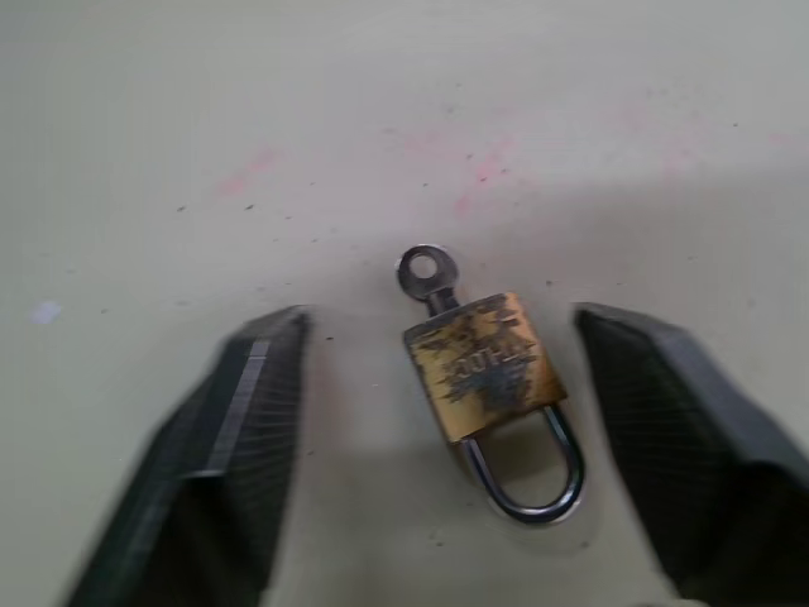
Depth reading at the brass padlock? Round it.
4 inches

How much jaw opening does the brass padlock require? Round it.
1 inch

